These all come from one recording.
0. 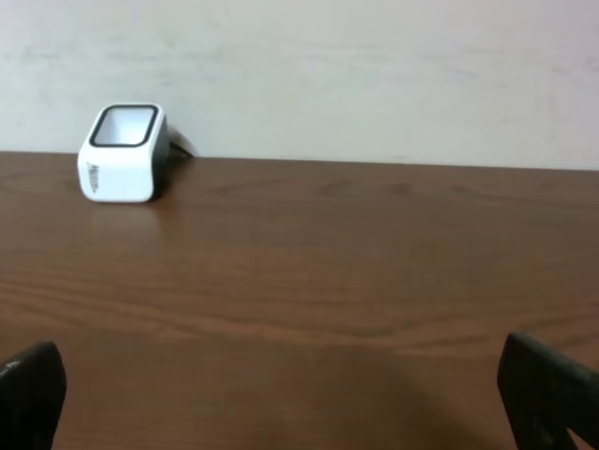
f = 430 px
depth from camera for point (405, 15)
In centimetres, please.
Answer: approx. 50.3cm
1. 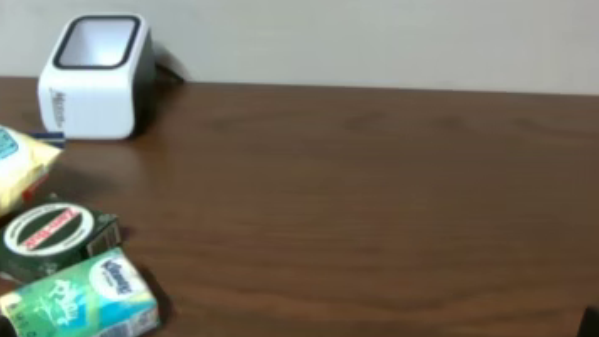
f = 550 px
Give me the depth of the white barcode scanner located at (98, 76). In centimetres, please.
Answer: approx. 47.8cm
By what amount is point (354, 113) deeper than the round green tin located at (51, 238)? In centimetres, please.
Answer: approx. 20.5cm
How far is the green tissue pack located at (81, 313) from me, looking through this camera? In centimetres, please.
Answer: approx. 28.3cm
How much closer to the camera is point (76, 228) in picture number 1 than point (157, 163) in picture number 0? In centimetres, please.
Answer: 15.7cm
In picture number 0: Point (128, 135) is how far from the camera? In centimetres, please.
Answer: approx. 50.9cm
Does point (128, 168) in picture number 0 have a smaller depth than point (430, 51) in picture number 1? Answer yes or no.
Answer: yes
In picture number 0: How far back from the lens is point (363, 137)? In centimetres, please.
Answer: approx. 58.6cm
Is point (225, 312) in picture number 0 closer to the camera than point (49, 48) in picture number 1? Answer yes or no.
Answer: yes
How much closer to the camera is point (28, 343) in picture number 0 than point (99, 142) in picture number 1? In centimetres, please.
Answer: 19.2cm
